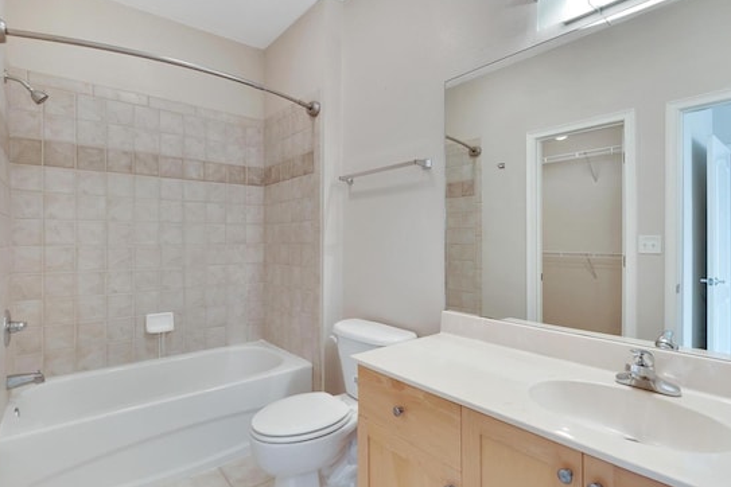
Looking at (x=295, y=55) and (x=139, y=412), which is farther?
(x=295, y=55)

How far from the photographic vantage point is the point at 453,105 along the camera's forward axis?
1.59 m

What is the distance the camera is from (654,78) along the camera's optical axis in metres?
1.09

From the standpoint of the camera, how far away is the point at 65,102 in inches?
79.8

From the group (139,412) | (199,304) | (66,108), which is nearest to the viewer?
(139,412)

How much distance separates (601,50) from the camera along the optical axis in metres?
1.20

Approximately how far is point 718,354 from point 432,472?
0.81 meters

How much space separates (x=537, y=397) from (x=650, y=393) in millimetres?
271

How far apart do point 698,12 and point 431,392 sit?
4.11 feet

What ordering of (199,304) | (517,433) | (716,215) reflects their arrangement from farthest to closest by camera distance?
(199,304)
(716,215)
(517,433)

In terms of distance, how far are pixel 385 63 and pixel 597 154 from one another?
3.69 feet

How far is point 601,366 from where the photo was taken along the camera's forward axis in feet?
3.84

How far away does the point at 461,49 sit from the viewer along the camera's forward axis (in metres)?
1.56

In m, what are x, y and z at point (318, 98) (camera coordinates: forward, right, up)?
(2.18, -0.28, 0.85)

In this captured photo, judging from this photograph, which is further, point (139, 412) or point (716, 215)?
point (139, 412)

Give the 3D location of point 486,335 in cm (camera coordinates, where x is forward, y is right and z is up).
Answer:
(146, 46, -35)

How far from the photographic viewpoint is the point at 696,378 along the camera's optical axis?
3.33 feet

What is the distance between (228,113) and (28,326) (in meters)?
1.72

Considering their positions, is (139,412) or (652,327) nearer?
(652,327)

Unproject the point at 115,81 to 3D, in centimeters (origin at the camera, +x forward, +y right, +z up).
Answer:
(218, -150, 97)

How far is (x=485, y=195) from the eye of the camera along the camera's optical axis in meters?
1.52

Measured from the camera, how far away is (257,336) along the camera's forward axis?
109 inches

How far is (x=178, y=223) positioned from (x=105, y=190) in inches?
17.4
